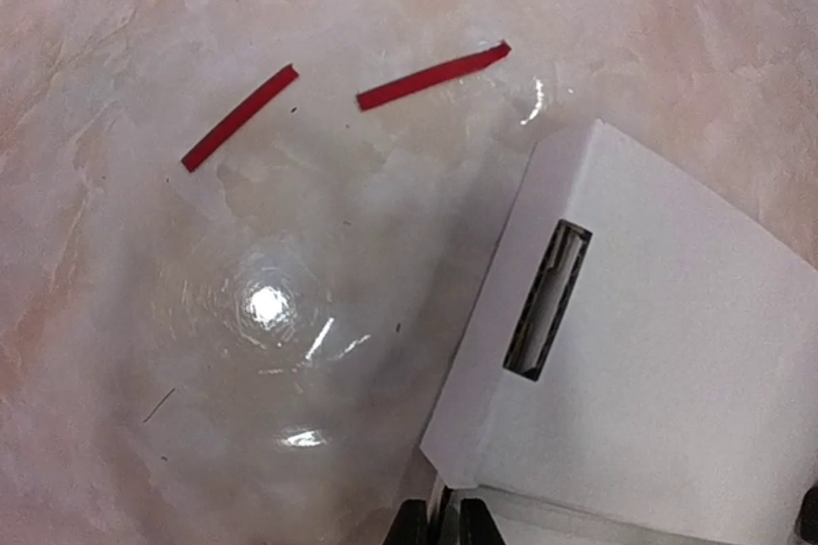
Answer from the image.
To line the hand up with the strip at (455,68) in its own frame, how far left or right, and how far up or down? Move the gripper 4 millimetres right and 85 millimetres up.
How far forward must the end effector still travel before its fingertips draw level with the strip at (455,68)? The strip at (455,68) is 63 millimetres ahead.
